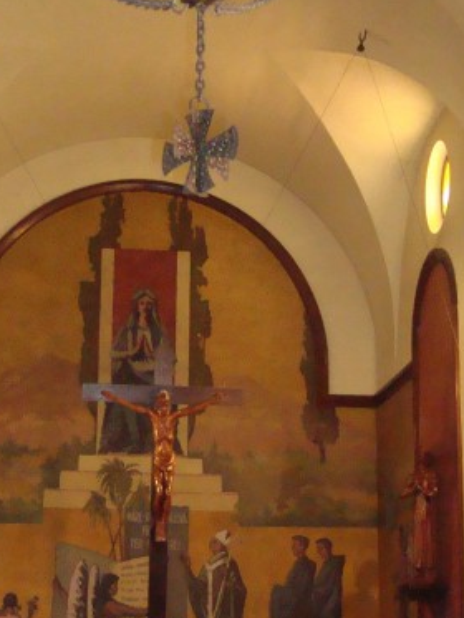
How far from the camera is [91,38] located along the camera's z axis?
1252 cm

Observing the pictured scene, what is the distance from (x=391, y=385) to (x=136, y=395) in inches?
125

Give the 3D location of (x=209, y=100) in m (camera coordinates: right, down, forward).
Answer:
(-0.24, -2.23, 13.68)

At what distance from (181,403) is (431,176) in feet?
11.2

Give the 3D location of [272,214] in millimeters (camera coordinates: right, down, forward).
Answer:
(485, -1120, 15121)

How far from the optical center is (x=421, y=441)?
12.5m

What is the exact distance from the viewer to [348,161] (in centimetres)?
1352

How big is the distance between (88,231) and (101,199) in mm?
430

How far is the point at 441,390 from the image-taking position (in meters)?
12.0

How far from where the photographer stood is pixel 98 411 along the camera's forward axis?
14.1 m

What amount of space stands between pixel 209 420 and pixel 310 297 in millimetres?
1907

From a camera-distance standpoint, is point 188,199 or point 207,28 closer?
point 207,28

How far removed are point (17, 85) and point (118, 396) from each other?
137 inches

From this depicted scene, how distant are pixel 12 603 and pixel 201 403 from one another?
3418mm

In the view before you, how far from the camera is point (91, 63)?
13.0 meters

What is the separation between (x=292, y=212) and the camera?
15183 mm

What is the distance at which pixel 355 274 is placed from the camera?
1504cm

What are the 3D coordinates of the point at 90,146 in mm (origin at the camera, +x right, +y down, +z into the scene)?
(-1687, -1915, 15033)

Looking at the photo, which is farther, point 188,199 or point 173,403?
point 188,199

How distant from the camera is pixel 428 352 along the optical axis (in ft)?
41.2
